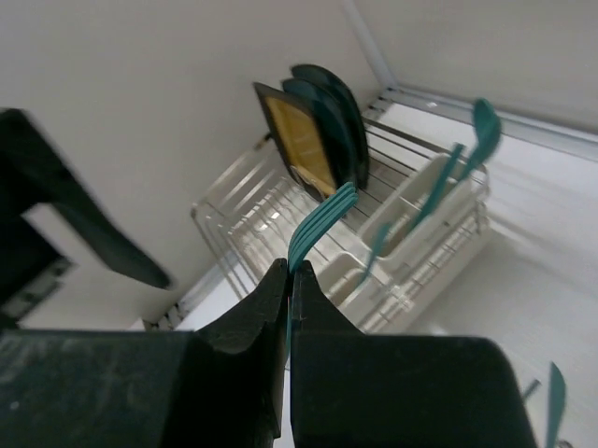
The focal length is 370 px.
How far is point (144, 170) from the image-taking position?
659mm

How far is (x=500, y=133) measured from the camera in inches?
11.93

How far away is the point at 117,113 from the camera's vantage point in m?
0.597

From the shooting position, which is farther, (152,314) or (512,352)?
(152,314)

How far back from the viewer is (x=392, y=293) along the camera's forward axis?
1.323 feet

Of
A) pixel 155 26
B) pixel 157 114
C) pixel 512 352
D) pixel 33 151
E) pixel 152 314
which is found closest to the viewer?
pixel 33 151

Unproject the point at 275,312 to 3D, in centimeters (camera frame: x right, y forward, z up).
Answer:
(-0.8, 9.1, -2.3)

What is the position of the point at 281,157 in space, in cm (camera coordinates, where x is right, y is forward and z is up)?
(-4.6, 66.3, 11.6)

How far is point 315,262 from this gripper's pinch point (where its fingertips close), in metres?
0.446

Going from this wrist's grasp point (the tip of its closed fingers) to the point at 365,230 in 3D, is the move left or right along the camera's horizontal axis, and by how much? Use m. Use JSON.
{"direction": "right", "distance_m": 0.065}

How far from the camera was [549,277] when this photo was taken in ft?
1.381

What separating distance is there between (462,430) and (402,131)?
2.310 feet

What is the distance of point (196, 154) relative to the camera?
69.7 centimetres

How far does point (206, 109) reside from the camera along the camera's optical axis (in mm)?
669

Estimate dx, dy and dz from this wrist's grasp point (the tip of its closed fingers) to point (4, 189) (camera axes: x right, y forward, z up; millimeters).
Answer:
(-154, 42, 36)

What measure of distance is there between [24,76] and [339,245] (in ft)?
1.699

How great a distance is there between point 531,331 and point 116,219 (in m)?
0.667

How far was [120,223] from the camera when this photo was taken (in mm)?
675

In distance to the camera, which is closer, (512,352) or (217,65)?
(512,352)

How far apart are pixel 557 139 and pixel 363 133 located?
282mm

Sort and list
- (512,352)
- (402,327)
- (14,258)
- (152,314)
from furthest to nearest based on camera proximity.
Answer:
1. (152,314)
2. (402,327)
3. (512,352)
4. (14,258)

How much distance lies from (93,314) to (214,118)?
46.2 centimetres

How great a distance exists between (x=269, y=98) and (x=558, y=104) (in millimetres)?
421

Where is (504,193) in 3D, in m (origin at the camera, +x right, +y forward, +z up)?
(0.276, 0.510, 0.039)

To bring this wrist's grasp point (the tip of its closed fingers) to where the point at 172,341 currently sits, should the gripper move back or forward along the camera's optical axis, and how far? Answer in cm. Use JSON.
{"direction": "back", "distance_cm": 11.6}

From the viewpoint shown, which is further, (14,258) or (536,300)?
(536,300)

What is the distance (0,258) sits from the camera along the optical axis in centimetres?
20.4
